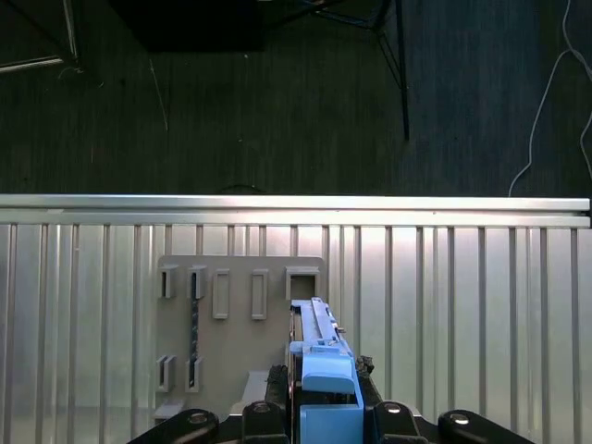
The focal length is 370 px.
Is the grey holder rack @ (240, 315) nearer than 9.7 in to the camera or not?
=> no
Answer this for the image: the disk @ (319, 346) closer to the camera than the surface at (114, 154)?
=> yes
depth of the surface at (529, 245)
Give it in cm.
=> 45.9 cm
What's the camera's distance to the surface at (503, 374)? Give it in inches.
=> 17.9 in
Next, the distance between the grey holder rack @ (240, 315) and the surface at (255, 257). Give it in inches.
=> 2.9 in
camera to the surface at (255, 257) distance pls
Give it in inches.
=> 17.6 in
